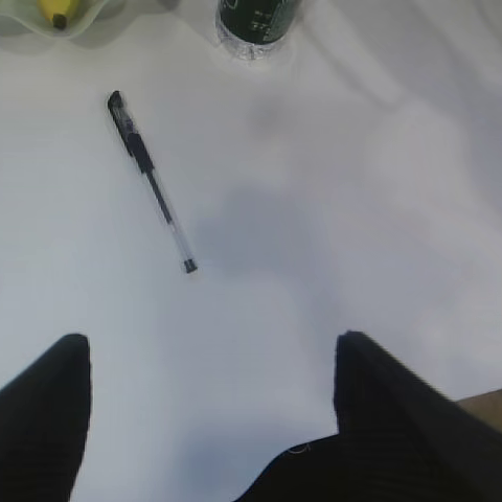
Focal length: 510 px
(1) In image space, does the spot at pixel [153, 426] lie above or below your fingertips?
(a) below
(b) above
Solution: a
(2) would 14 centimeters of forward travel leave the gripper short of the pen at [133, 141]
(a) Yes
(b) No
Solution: a
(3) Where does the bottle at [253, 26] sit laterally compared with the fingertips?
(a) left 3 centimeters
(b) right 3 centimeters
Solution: b
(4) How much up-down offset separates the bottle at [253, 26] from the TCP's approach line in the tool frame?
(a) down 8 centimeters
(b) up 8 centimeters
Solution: b
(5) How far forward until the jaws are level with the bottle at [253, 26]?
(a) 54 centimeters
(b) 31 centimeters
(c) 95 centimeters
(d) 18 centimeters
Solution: b
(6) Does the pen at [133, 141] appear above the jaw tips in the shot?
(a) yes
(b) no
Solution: a
